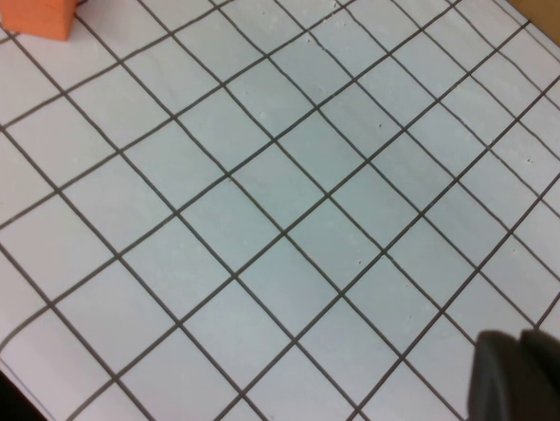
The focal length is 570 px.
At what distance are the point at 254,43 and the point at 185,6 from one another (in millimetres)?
50

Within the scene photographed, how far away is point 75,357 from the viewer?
0.276 meters

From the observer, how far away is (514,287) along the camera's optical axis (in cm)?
35.8

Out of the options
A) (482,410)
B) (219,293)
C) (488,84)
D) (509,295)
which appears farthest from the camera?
(488,84)

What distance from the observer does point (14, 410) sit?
0.858 ft

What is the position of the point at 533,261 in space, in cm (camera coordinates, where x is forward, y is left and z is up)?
(37.0, -16.3, -3.3)

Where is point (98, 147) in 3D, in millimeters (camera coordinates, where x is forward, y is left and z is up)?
(322, 101, 35)

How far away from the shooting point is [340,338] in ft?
1.032

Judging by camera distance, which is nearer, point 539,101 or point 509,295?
point 509,295

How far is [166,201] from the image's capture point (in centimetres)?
32.0

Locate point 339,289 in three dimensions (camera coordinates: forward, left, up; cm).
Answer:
(32.6, -3.4, -4.5)

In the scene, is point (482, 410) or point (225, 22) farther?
point (225, 22)

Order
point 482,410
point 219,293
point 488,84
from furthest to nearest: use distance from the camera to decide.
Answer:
point 488,84
point 219,293
point 482,410

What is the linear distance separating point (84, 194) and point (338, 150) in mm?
155

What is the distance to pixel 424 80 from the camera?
1.339 feet

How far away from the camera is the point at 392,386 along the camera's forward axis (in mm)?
312

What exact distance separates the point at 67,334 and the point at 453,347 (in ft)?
0.687

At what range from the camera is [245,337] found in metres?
0.301

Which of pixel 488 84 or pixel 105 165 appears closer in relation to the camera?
pixel 105 165

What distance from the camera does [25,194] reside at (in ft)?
0.989

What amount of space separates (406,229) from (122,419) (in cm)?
19.4

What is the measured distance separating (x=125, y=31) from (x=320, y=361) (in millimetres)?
229

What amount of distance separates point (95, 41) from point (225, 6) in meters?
0.090
